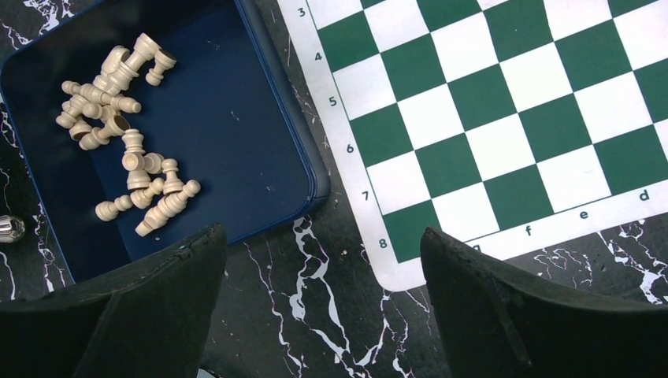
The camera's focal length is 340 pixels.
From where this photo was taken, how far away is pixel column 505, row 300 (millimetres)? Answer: 79 millimetres
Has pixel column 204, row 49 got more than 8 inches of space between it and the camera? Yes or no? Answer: Yes
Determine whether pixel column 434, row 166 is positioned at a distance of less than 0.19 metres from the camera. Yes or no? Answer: No
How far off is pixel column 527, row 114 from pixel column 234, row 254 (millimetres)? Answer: 239 millimetres
